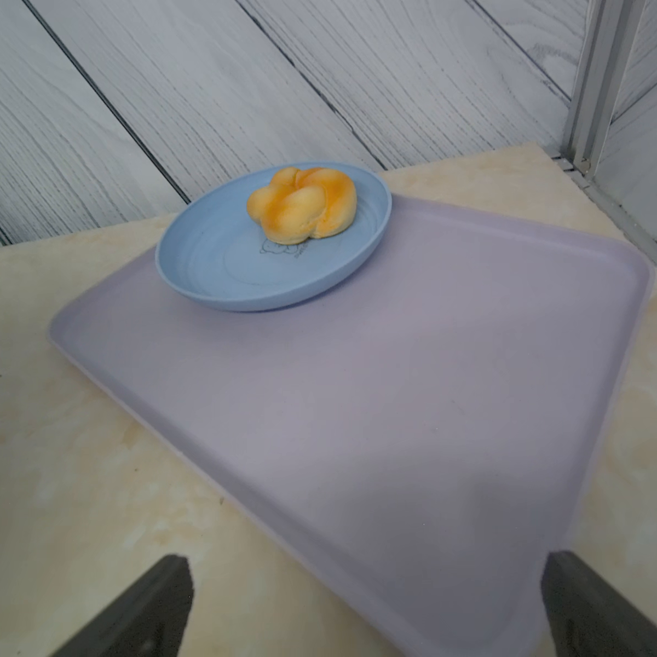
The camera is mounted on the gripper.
How close are the fingertips to the lilac tray at pixel <412, 426>, distance-wise?
a) 9.6 centimeters
b) 17.5 centimeters
a
